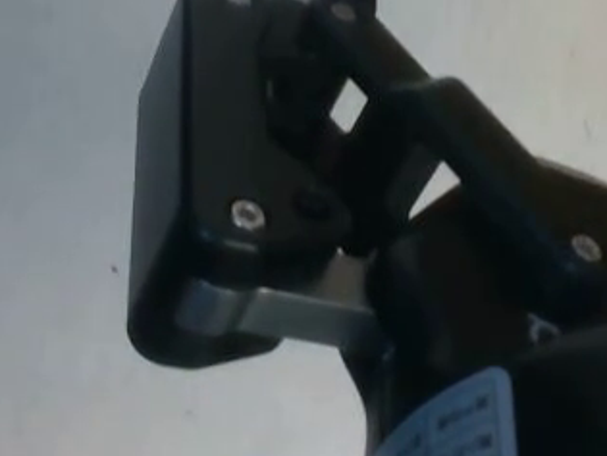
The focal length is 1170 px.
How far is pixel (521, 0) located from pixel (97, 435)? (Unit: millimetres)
~290 mm
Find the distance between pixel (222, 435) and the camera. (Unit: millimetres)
Somewhere near 555 mm.
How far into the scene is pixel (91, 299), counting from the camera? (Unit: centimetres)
Close to 49.8 cm.
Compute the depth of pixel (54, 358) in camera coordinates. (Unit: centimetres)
52.3 cm.
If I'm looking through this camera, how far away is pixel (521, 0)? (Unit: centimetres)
39.6 cm.
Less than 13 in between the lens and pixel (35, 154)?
no
